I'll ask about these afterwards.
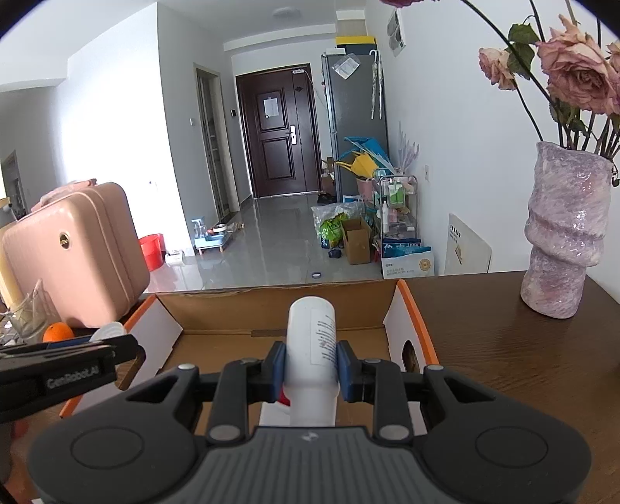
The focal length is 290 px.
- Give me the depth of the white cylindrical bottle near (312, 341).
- 0.4 ft.
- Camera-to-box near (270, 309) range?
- 1.2 ft.
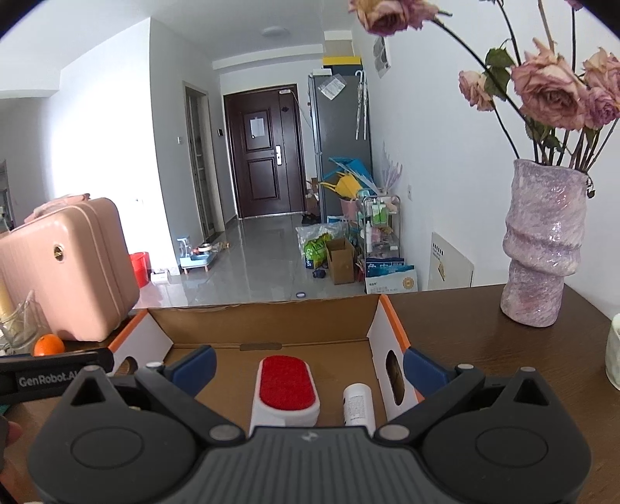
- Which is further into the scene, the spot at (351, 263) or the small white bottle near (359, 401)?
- The spot at (351, 263).
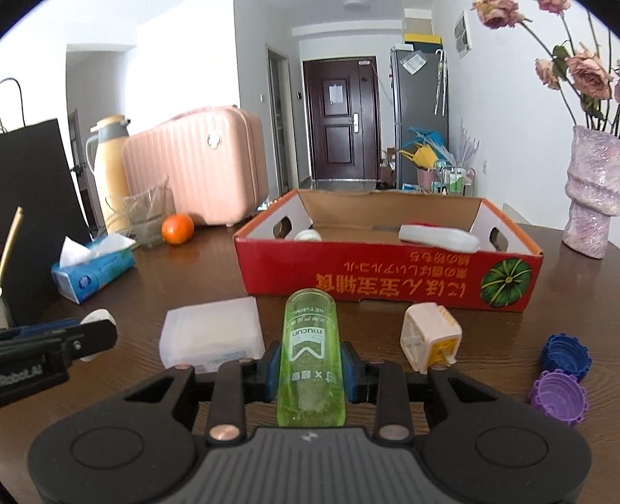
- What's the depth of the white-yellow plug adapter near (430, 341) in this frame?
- 0.6 ft.
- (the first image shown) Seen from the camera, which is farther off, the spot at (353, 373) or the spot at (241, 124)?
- The spot at (241, 124).
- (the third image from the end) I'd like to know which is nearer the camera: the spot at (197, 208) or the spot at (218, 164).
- The spot at (197, 208).
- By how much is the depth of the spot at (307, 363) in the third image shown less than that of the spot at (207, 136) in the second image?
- 11.0 ft.
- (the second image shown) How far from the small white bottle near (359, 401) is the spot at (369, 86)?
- 9.3 ft.
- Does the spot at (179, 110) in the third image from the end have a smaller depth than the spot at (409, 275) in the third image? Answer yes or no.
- No.
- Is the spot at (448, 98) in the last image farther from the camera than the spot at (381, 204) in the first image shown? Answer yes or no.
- Yes.
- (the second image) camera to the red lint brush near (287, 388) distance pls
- 0.8 ft.
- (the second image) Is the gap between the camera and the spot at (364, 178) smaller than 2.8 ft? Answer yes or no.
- No.
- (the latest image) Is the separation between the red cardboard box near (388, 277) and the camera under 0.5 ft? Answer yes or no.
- No.
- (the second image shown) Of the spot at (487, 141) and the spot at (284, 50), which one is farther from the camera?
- The spot at (284, 50).
